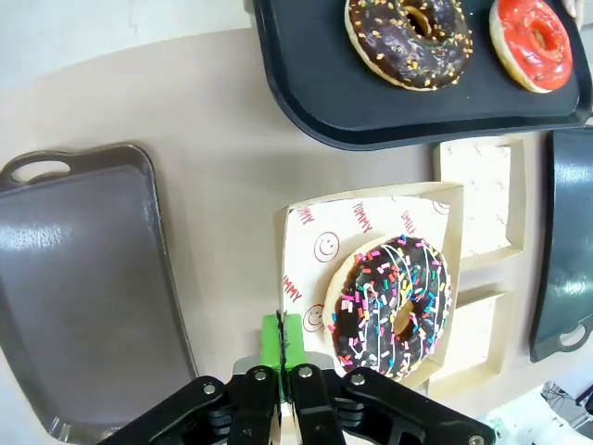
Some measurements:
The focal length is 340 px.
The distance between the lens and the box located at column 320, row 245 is 169mm.
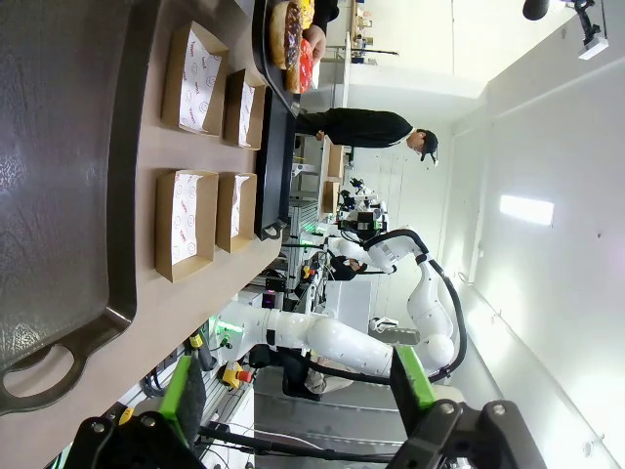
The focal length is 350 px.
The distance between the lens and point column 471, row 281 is 3862mm.
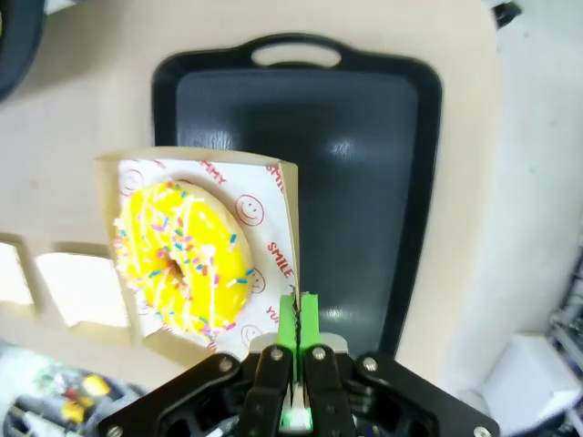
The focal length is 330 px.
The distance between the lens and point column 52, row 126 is 322mm.
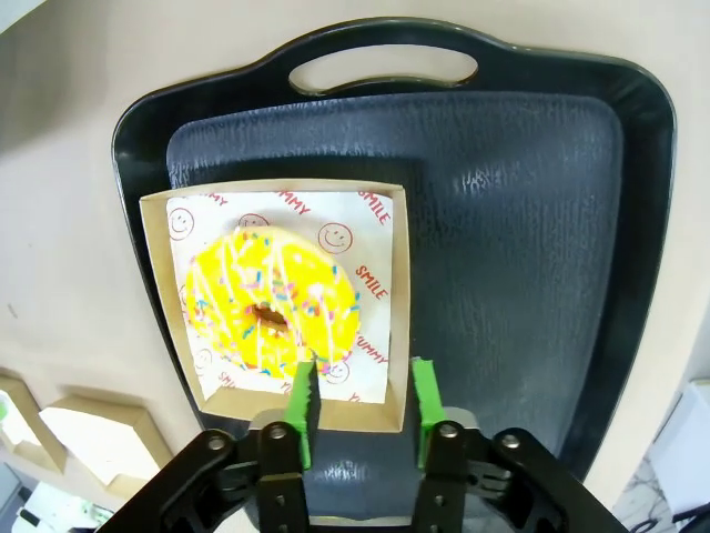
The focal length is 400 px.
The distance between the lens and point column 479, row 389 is 249mm.
